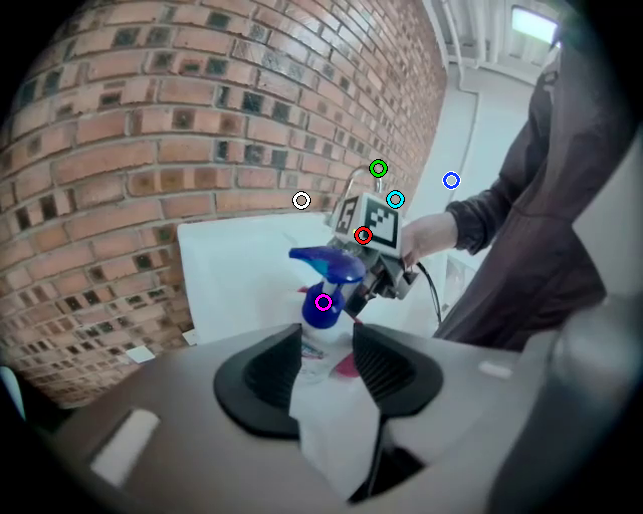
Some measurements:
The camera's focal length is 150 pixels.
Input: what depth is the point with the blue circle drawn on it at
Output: approximately 45.2 inches
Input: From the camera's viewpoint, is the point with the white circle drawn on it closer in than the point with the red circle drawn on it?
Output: nope
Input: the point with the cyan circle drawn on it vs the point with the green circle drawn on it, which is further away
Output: the point with the cyan circle drawn on it
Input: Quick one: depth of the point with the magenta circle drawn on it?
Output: approximately 4.1 inches
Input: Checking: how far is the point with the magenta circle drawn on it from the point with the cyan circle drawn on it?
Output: approximately 49.1 inches
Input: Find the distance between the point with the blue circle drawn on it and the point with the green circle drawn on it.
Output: approximately 43.3 inches
